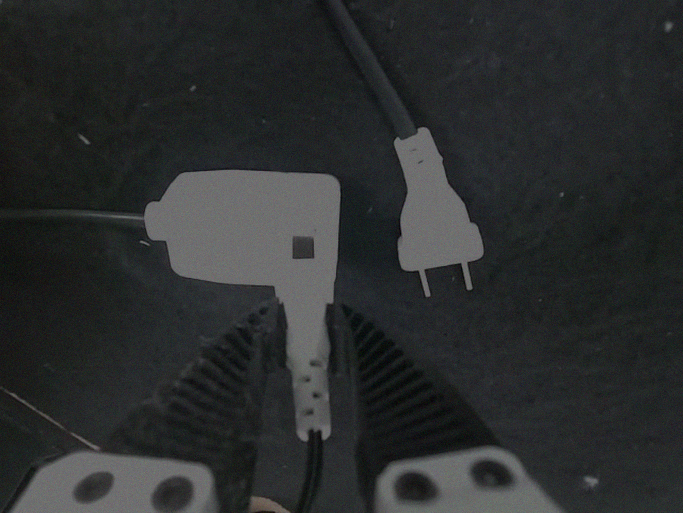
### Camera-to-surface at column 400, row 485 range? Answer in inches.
2.9 inches

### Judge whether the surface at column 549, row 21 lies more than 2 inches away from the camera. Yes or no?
yes

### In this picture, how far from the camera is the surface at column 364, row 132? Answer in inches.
5.1 inches

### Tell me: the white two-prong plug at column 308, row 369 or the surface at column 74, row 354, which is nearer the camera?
the white two-prong plug at column 308, row 369

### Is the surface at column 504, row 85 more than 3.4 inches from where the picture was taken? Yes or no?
yes

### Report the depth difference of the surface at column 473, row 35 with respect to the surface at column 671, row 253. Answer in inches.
-1.2 inches

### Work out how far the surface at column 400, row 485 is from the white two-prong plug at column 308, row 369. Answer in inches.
2.2 inches

